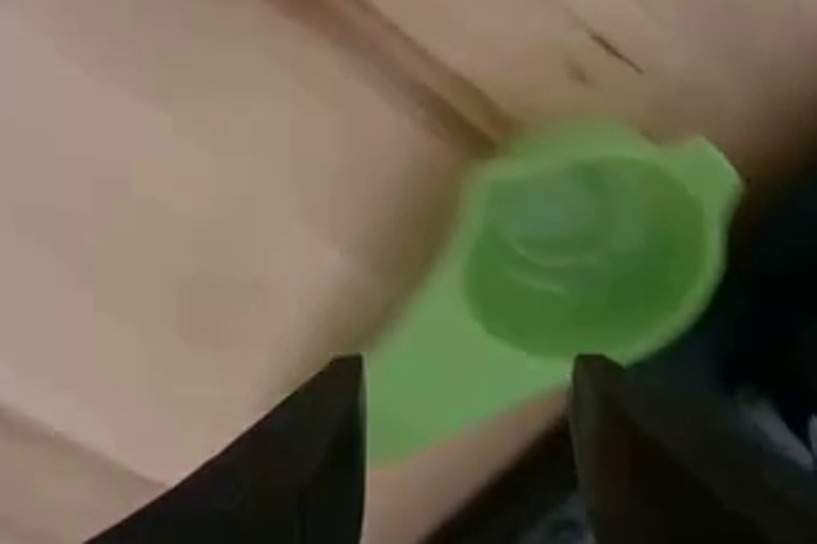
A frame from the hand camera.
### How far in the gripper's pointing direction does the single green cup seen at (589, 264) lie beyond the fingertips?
9.3 cm

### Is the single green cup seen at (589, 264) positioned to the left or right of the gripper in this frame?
right

